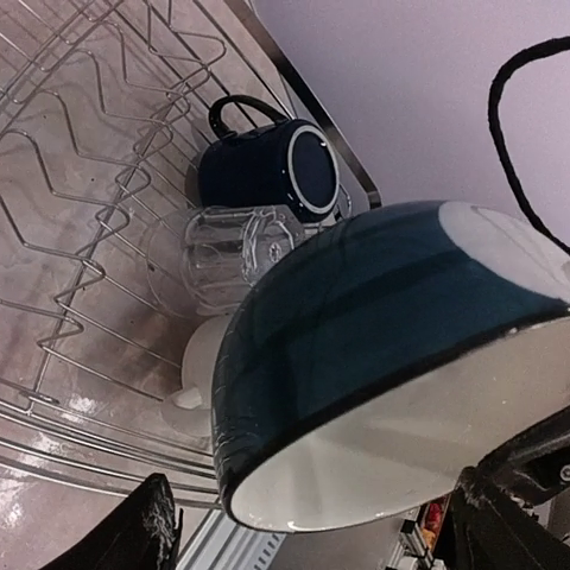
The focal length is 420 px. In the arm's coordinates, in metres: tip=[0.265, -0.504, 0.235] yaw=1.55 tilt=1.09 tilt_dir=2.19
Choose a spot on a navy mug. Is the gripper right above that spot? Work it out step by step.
Navy mug: pixel (278, 163)
Where the gripper would land: (16, 392)
Offset right in the picture ≈ 0.139 m
Offset up in the picture ≈ 0.157 m
Picture right, in the arm's axes = (cos(yaw), sin(yaw)) = (cos(1.55), sin(1.55)) = (0.021, 1.000)
Picture up, in the arm's axes = (-sin(yaw), cos(yaw)) = (-1.000, 0.021)
Move = offset right × picture right + offset up × picture up = 0.139 × (0.021, 1.000) + 0.157 × (-1.000, 0.021) = (-0.154, 0.142) m
New position = tip + move = (0.265, -0.504) + (-0.154, 0.142) = (0.111, -0.362) m
Length of the move = √((-0.154)² + 0.142²) = 0.209 m
Lined up (within 0.02 m)? 0.209 ≥ 0.02, so no
